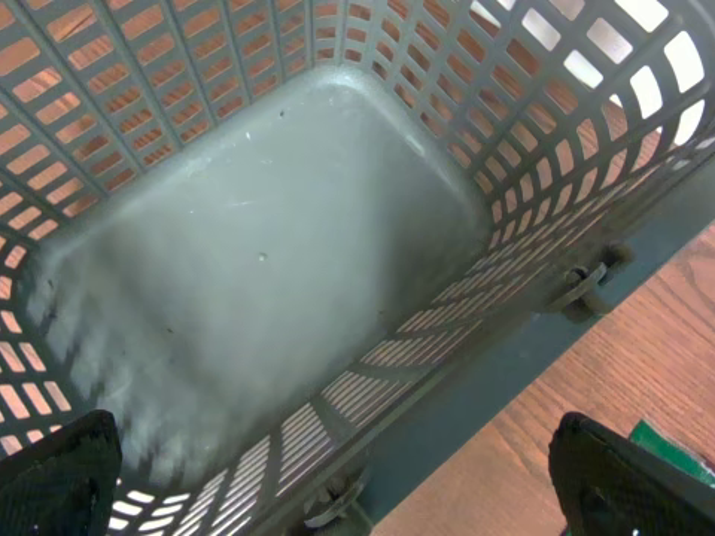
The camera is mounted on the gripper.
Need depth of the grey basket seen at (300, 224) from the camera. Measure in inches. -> 16.0 in
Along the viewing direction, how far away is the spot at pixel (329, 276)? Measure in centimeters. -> 39.9 cm
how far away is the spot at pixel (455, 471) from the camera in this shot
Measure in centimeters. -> 39.3 cm
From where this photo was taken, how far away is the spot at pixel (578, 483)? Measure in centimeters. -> 8.6 cm
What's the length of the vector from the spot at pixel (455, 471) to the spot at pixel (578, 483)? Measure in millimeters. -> 334 mm
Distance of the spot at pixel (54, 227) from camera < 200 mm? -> nope
